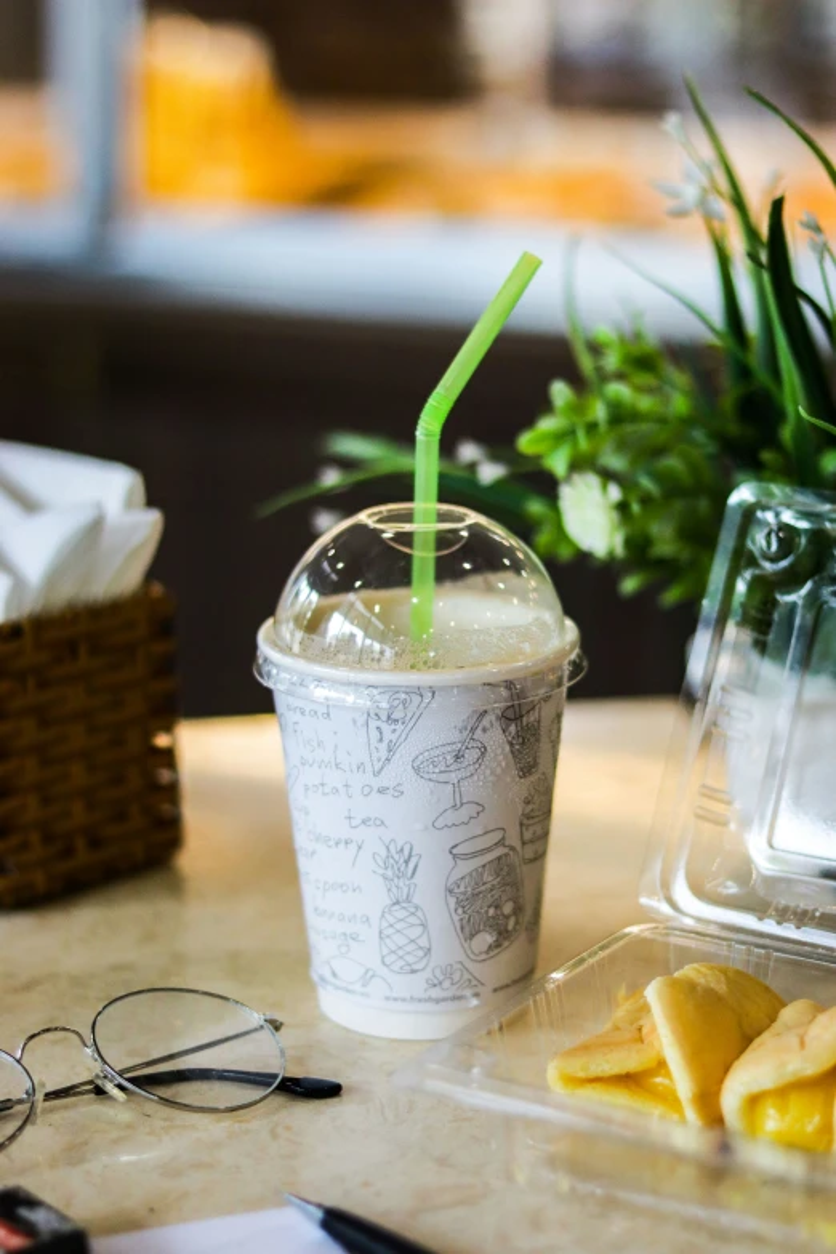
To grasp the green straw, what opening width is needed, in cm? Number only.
0.7
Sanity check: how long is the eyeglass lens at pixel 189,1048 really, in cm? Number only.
5.4
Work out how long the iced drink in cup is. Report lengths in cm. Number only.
14.9
